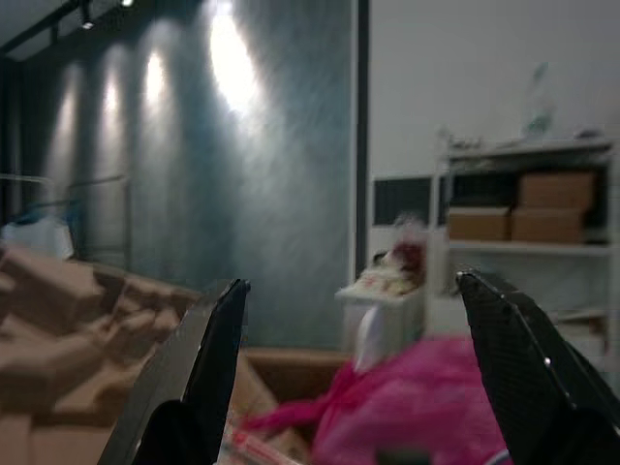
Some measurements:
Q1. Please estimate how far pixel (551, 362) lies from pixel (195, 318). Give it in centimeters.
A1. 6.9 cm

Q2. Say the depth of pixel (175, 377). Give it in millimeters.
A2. 70 mm

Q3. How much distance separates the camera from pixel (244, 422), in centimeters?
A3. 30.3 cm

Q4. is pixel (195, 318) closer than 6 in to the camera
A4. yes

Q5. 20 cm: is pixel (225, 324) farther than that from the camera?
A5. no

